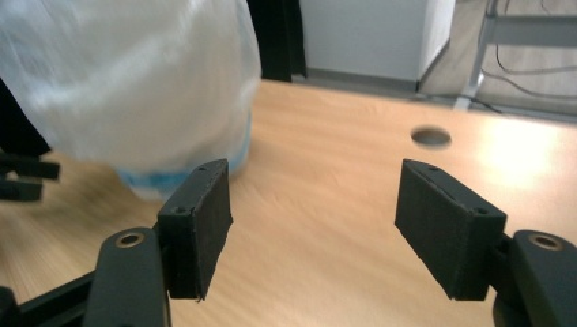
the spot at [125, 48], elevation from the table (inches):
7.4
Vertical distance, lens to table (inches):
9.7
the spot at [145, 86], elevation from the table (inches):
6.3
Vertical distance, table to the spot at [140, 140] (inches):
4.2
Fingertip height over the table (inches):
6.7
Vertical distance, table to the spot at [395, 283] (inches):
0.0
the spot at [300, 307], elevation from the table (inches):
0.0
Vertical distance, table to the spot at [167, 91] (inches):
5.9
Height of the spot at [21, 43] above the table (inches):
8.0
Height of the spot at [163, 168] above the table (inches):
2.5
